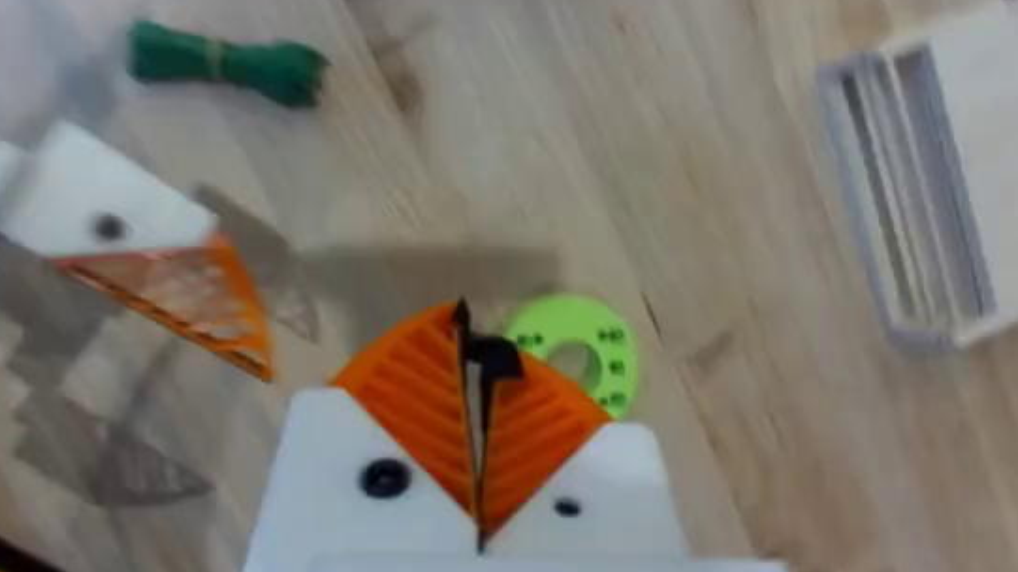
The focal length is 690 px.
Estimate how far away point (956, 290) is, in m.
0.433
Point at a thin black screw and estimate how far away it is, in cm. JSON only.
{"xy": [492, 360], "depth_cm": 18.0}
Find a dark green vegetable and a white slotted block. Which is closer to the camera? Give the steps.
Dark green vegetable: at (222, 61), depth ≈ 35.9 cm
White slotted block: at (936, 164), depth ≈ 41.9 cm
Comparison: 35.9 < 41.9
Answer: dark green vegetable
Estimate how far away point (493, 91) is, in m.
0.408
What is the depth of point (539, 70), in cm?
41.2
